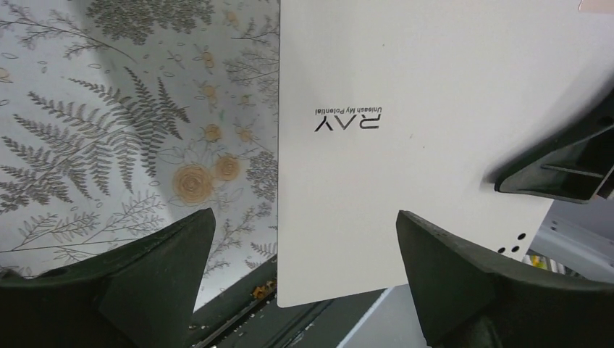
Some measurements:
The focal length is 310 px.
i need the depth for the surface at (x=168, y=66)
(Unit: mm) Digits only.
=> 297
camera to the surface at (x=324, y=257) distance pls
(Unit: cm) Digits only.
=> 22
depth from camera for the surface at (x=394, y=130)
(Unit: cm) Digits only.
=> 18
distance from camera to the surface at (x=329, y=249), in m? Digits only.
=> 0.22
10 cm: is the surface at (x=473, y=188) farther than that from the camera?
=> yes
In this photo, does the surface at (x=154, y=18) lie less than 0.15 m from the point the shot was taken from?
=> no
